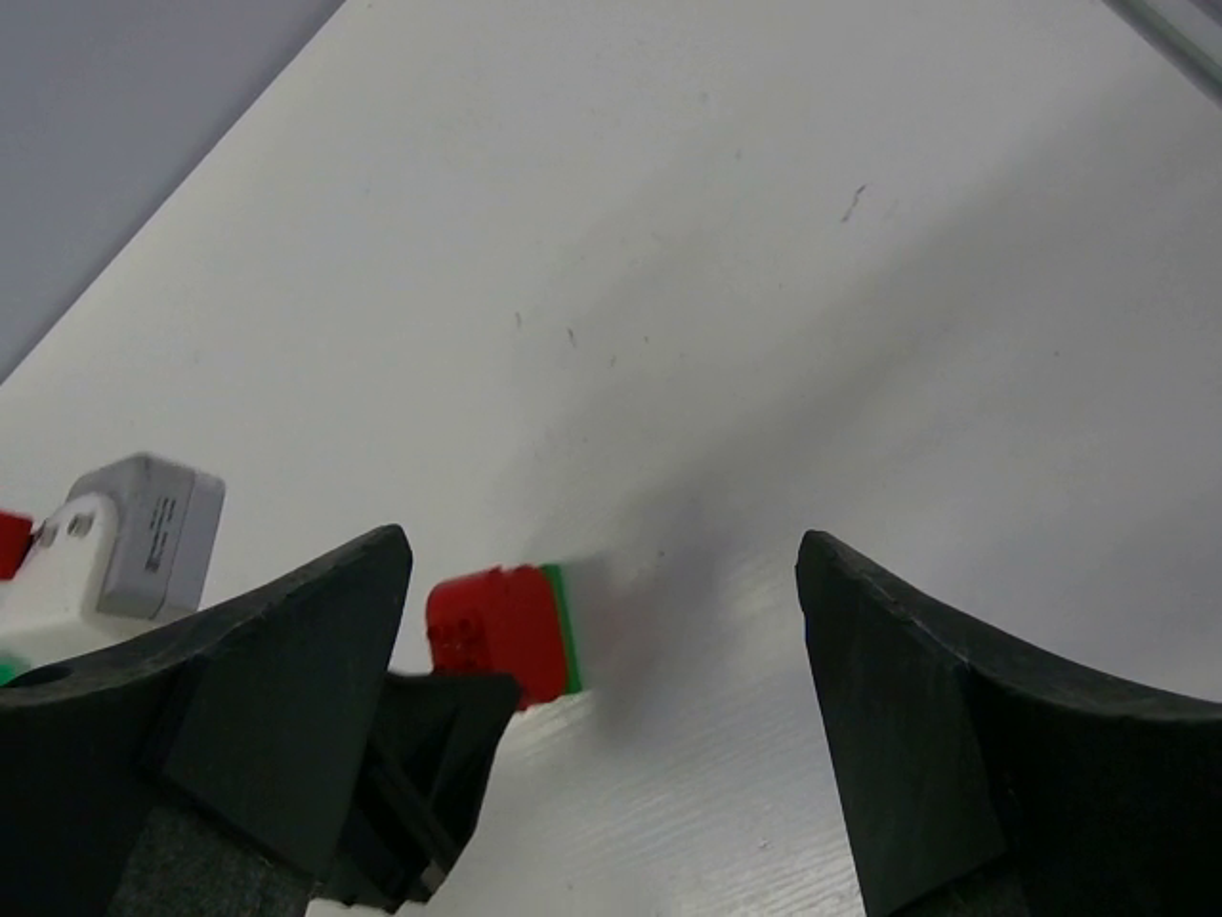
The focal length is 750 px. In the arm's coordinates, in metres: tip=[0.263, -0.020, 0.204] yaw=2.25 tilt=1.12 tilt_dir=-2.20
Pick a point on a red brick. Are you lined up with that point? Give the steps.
Red brick: pixel (501, 627)
Where the gripper would land if lowered vertically: (835, 572)
Offset right in the picture ≈ -0.124 m
Offset up in the picture ≈ -0.023 m
Picture right, in the arm's axes = (cos(yaw), sin(yaw)) = (cos(2.25), sin(2.25)) = (-0.628, 0.778)
Picture up, in the arm's axes = (-sin(yaw), cos(yaw)) = (-0.778, -0.628)
Move = offset right × picture right + offset up × picture up = -0.124 × (-0.628, 0.778) + (-0.023) × (-0.778, -0.628) = (0.096, -0.082) m
New position = tip + move = (0.263, -0.020) + (0.096, -0.082) = (0.359, -0.102) m
Length of the move = √(0.096² + (-0.082)²) = 0.126 m
Lined up (within 0.02 m)? 0.126 ≥ 0.02, so no
